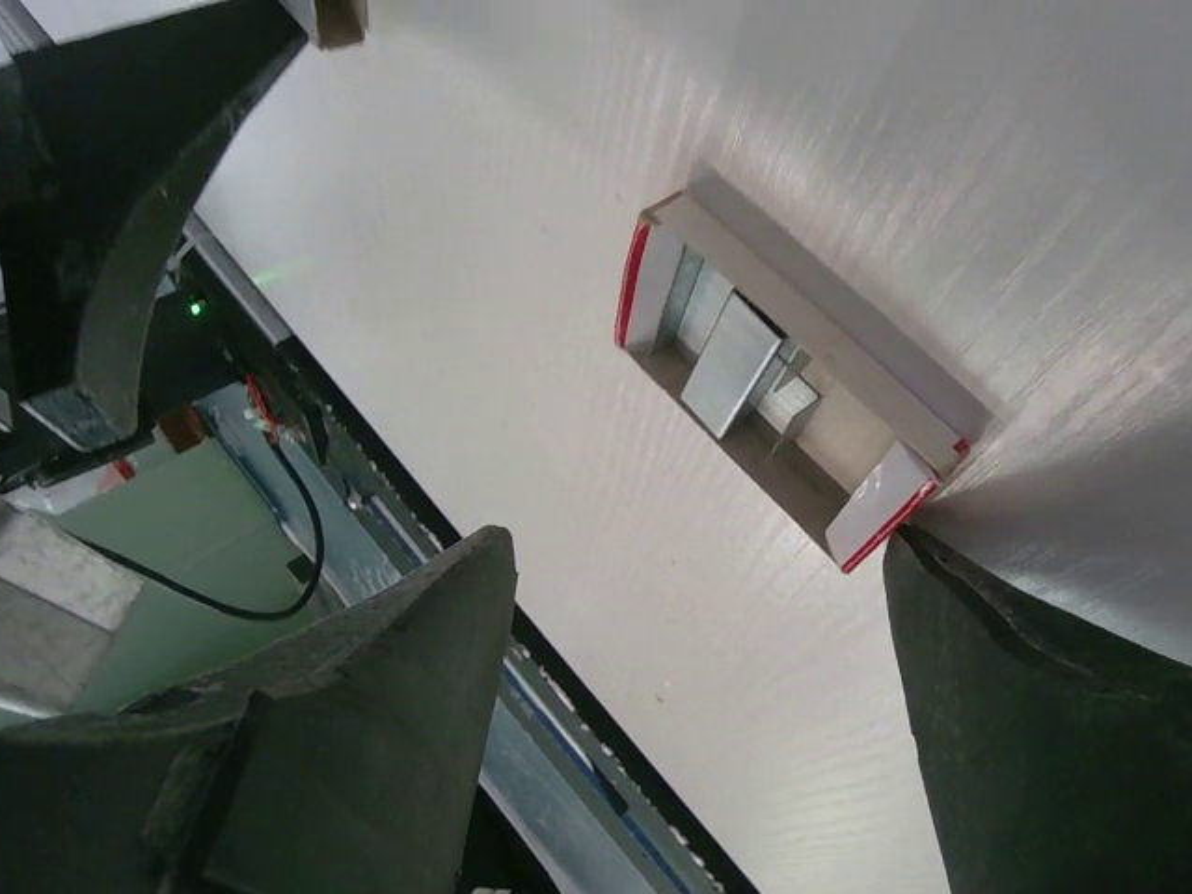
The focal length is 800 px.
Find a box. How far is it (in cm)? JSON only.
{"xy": [820, 395], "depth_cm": 14.4}
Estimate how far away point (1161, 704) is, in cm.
6.9
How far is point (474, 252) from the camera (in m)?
0.214
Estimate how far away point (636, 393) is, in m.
0.192
